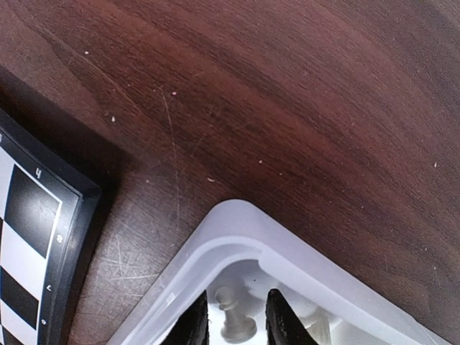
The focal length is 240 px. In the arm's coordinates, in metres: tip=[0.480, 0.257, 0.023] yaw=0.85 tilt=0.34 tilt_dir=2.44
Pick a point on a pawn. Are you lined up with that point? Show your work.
Pawn: pixel (238, 330)
Spot straight below the gripper: (237, 296)
Offset right in the picture ≈ 0.000 m
Offset up in the picture ≈ -0.017 m
Picture right, in the arm's axes = (cos(yaw), sin(yaw)) = (cos(0.85), sin(0.85)) = (0.660, 0.751)
Picture up, in the arm's axes = (-sin(yaw), cos(yaw)) = (-0.751, 0.660)
Move = offset right · picture right + offset up · picture up = 0.000 · (0.660, 0.751) + (-0.017) · (-0.751, 0.660) = (0.013, -0.011) m
Goal = tip + move = (0.480, 0.257) + (0.013, -0.011) = (0.493, 0.246) m
Distance to move = √(0.013² + (-0.011)²) = 0.017 m
Lined up (within 0.02 m)? 0.017 < 0.02, so yes
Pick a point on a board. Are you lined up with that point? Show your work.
Board: pixel (48, 200)
Spot straight below the gripper: (237, 296)
Offset right in the picture ≈ -0.075 m
Offset up in the picture ≈ 0.045 m
Picture right, in the arm's axes = (cos(yaw), sin(yaw)) = (cos(0.85), sin(0.85)) = (0.660, 0.751)
Picture up, in the arm's axes = (-sin(yaw), cos(yaw)) = (-0.751, 0.660)
Move = offset right · picture right + offset up · picture up = -0.075 · (0.660, 0.751) + 0.045 · (-0.751, 0.660) = (-0.083, -0.027) m
Goal = tip + move = (0.480, 0.257) + (-0.083, -0.027) = (0.397, 0.230) m
Distance to move = √((-0.083)² + (-0.027)²) = 0.087 m
Lined up (within 0.02 m)? 0.087 ≥ 0.02, so no
